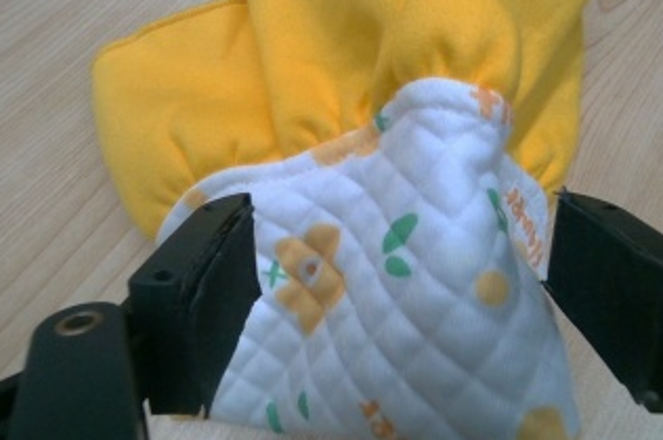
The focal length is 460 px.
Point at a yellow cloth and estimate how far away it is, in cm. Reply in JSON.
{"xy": [244, 80], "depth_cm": 15.2}
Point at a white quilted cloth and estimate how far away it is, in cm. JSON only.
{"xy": [401, 348], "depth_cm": 9.6}
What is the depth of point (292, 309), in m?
0.13
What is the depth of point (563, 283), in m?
0.10
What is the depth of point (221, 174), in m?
0.14
